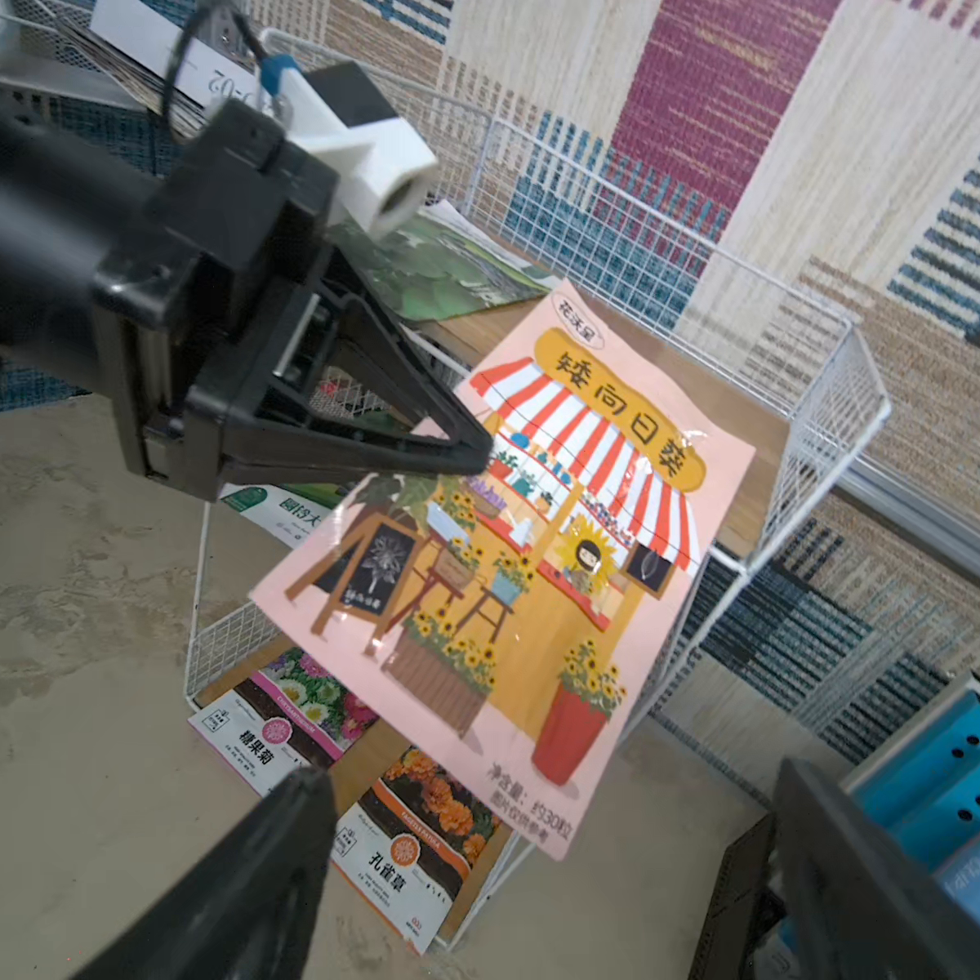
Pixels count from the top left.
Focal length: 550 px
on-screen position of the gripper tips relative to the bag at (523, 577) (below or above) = below
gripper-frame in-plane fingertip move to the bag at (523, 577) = left: 0.01 m, down: 0.03 m
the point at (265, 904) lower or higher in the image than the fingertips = lower
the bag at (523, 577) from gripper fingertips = 0.10 m
